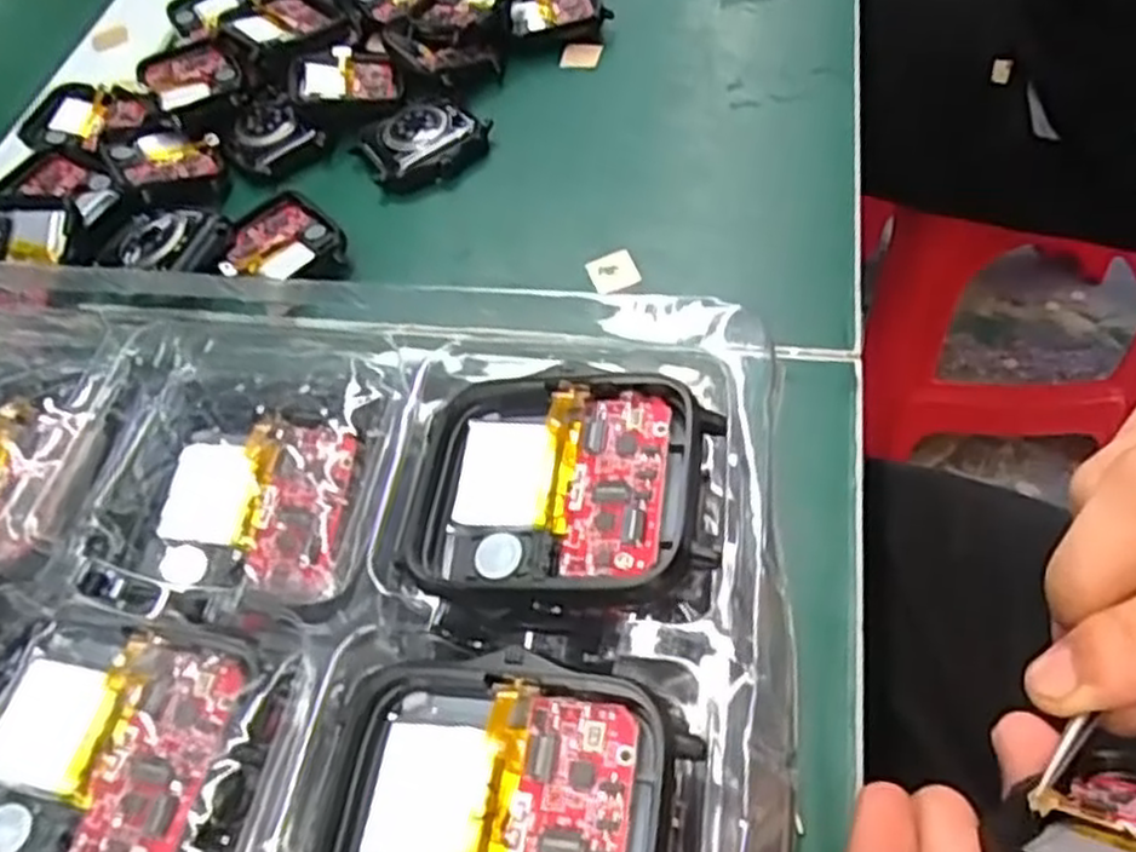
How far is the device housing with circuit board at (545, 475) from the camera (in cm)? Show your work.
Endpoints: (403, 556), (719, 556)
Physical span ≈ 4.8 cm
Apparent span = 719 - 403 = 316 px
Focal length ≈ 920 px
Distance from the camera = focal length × physical span / apparent span = 920 × 4.8 / 316 = 14.0 cm
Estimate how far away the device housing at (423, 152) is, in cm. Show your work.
Endpoints: (377, 184), (490, 121)
Physical span ≈ 4.8 cm
Apparent span = √((490 - 377)² + (184 - 121)²) = 129 px
Distance from the camera = focal length × physical span / apparent span = 920 × 4.8 / 129 = 34.2 cm
